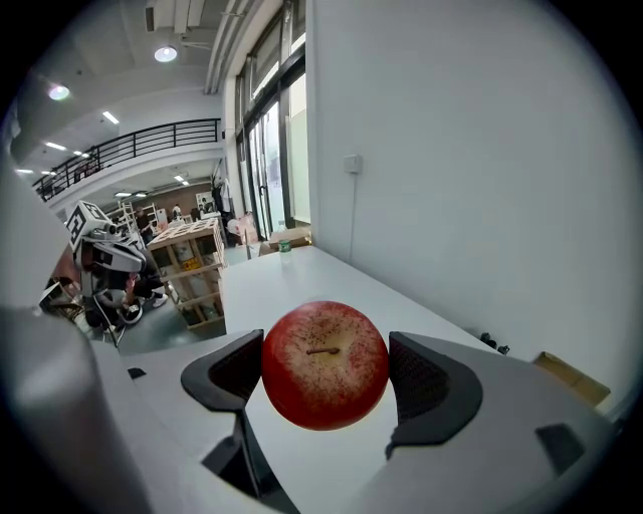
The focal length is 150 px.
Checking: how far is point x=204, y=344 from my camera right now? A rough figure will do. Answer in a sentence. It's 64mm away.
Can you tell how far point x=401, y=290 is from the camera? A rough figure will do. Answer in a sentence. It's roughly 644mm from the lens.
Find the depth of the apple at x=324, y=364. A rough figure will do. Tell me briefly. About 72mm from the camera.
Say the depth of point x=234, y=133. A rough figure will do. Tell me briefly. Estimated at 2537mm.
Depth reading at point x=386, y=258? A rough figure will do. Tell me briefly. Looks like 674mm.
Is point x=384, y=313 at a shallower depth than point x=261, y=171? Yep
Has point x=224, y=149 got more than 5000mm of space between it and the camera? Nope
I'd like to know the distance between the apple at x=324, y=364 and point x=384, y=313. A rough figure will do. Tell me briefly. Roughly 444mm in a straight line.
